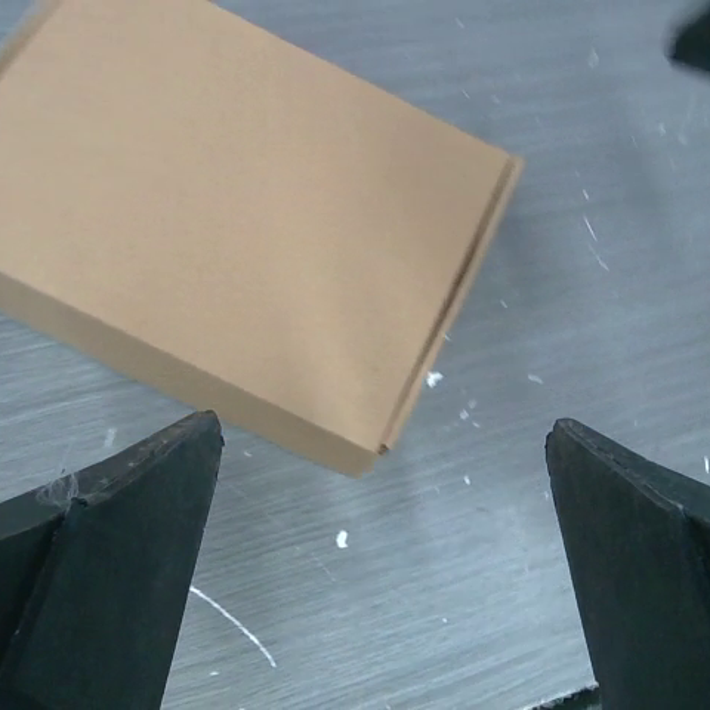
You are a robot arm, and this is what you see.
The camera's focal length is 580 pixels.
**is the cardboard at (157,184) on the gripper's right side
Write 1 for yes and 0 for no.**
0

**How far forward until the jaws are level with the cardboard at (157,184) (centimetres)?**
16

